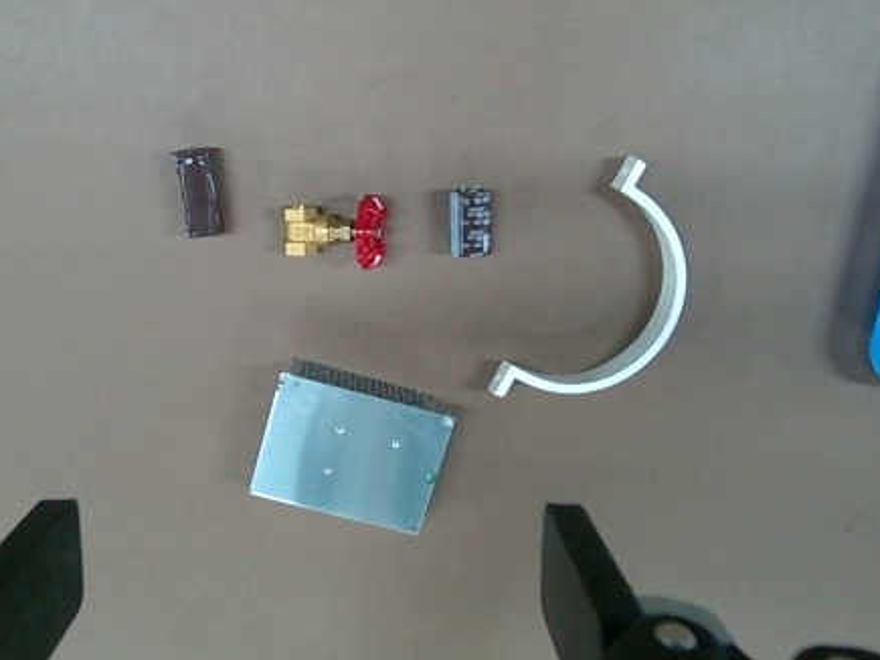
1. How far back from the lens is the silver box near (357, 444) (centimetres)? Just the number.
56.9
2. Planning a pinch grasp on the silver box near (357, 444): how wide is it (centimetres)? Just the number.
13.0
